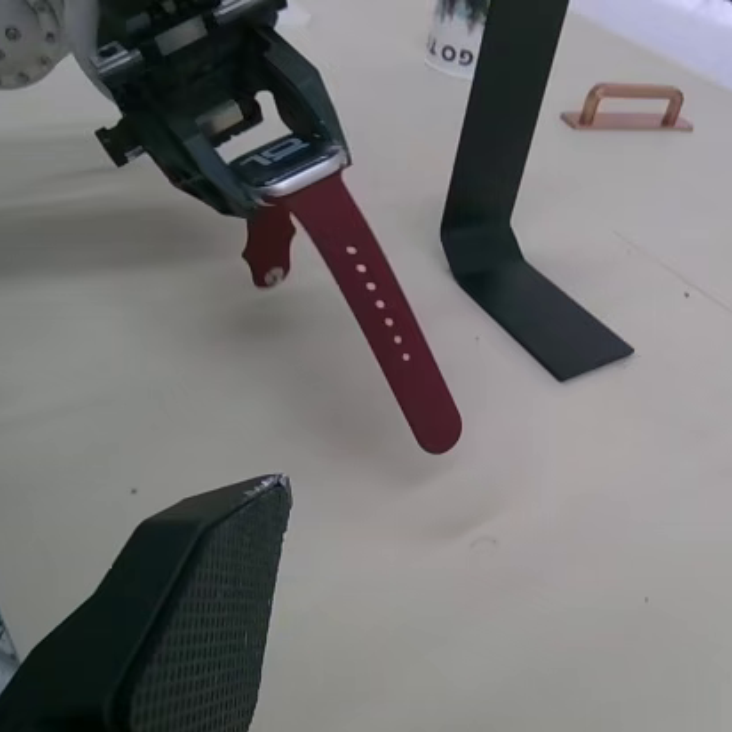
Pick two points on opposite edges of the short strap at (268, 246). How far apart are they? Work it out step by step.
True span ≈ 2.0 cm
Opposite edges: (245, 243), (289, 250)
Span in the image = √((289 - 245)² + (250 - 243)²) = 45 px
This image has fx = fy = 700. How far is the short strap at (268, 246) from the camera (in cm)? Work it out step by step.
Distance from the camera = focal length × true span / span in the image = 700 × 2.0 / 45 = 31.1 cm
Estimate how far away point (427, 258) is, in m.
0.414
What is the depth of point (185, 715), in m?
0.066
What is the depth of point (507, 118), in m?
0.362
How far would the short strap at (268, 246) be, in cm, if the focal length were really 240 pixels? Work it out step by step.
Distance from the camera = focal length × true span / span in the image = 240 × 2.0 / 45 = 10.7 cm
